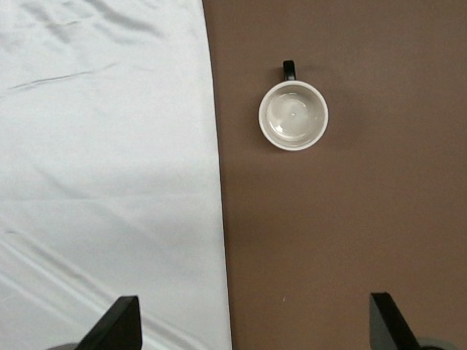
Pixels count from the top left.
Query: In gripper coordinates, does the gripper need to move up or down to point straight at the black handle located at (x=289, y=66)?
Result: up
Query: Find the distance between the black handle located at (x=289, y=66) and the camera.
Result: 56 cm
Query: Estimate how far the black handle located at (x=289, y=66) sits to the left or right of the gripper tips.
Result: 3 cm right
